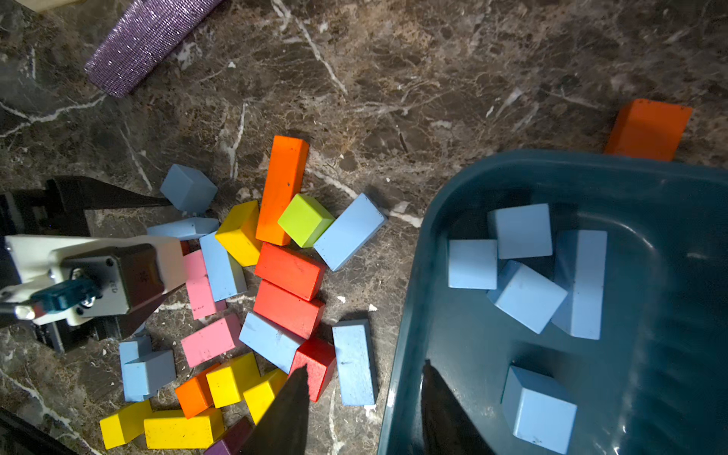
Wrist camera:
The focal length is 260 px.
To aim the arm at the dark teal tray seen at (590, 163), jog it 0.109m right and 0.062m up.
The separation between the fingertips and the blue building blocks measures 0.121m.
Depth-wise, along the approach, the dark teal tray lies in front of the fingers by 0.061m.
